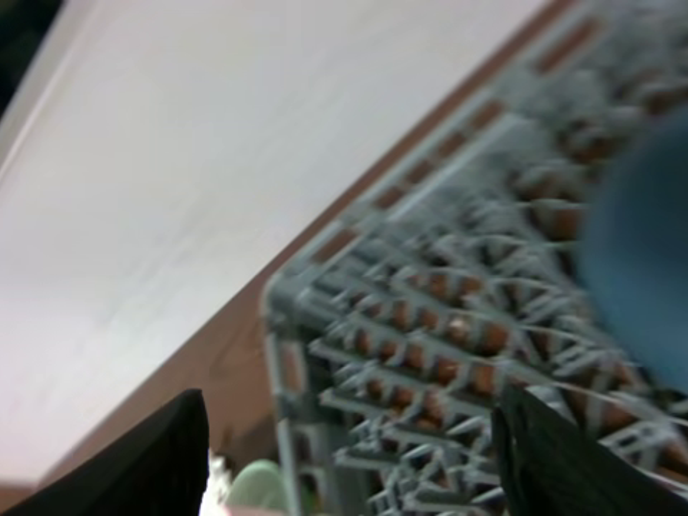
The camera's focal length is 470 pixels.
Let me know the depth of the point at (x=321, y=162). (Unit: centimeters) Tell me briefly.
Looks like 61 cm.
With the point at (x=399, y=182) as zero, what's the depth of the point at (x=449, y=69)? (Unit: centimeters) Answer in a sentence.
Depth difference is 10 cm.
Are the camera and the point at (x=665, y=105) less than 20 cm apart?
no
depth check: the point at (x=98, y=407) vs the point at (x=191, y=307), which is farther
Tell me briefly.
The point at (x=98, y=407), by depth.
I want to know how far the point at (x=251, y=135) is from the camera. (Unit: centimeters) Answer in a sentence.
It's 56 cm away.
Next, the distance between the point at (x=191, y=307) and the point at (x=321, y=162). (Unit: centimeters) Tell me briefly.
About 34 cm apart.
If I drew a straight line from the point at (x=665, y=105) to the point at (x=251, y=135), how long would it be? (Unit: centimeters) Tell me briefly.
Straight line: 42 cm.
